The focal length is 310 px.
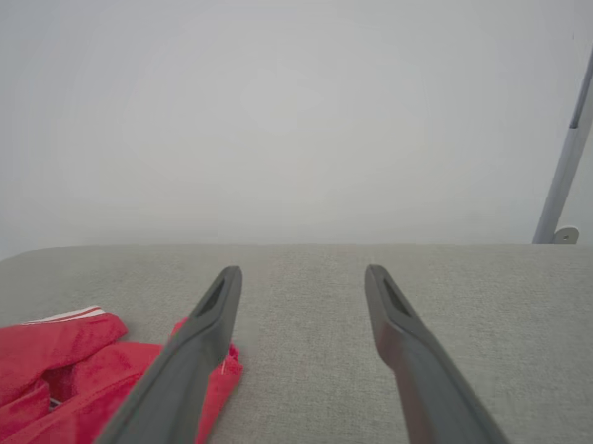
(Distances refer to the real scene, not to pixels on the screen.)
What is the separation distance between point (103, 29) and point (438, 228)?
2.116ft

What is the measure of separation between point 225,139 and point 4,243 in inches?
28.98

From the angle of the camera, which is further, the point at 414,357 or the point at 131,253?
the point at 131,253

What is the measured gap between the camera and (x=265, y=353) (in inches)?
11.17

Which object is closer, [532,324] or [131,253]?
[532,324]

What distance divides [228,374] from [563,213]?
2.093 feet

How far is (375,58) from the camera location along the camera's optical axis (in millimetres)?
434

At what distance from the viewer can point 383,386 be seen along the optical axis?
244 mm

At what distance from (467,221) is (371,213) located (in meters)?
0.166

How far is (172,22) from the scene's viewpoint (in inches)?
17.70

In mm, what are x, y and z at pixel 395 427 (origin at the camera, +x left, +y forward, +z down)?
(-71, 219, 147)

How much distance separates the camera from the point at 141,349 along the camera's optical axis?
0.279 meters

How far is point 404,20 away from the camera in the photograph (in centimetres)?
40.6

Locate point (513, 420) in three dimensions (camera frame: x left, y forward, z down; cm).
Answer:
(-15.2, 21.2, 14.0)

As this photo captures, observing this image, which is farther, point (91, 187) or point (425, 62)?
point (91, 187)

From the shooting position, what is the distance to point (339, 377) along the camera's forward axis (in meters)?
0.256

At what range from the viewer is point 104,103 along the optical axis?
532 mm

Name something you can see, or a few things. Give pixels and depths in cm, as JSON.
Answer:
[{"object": "garment", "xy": [44, 370], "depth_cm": 24.9}, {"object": "grey metal rail", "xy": [581, 116], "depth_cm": 46.7}]
